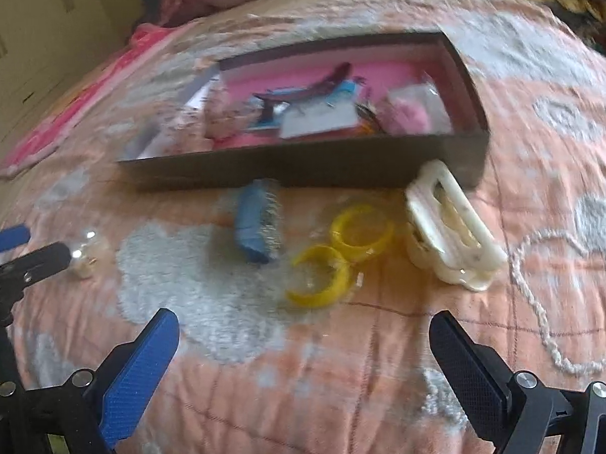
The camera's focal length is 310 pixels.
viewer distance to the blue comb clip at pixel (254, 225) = 17.7 centimetres
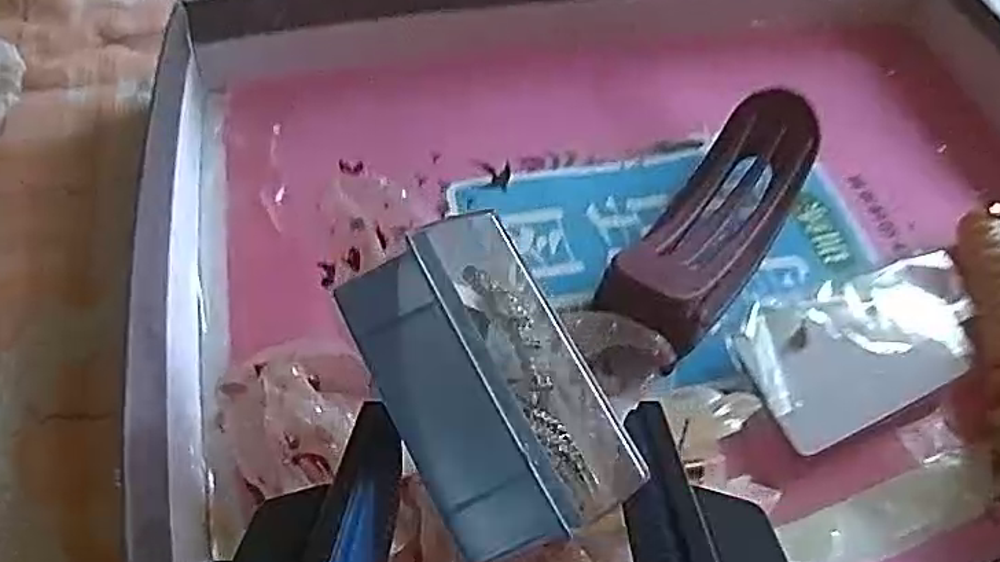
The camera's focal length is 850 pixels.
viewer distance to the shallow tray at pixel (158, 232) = 20.5 centimetres
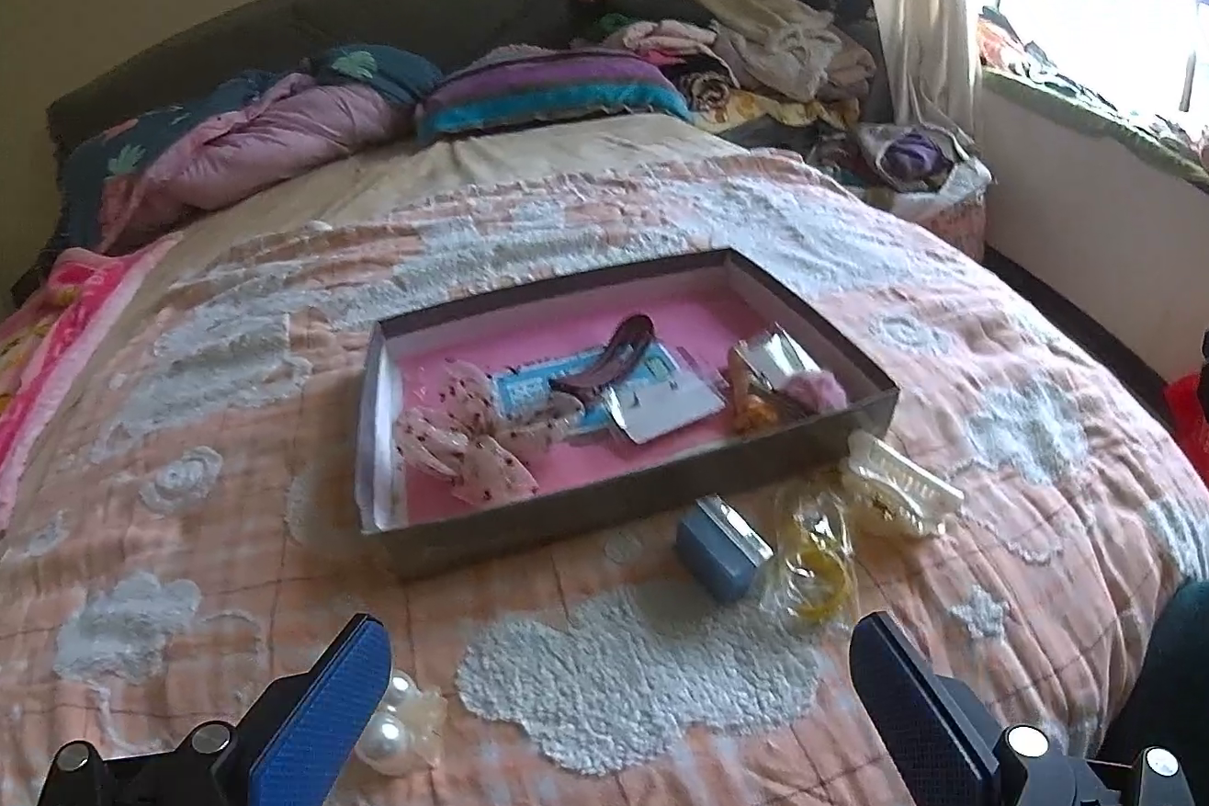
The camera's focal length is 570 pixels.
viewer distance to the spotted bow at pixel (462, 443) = 30.2 centimetres
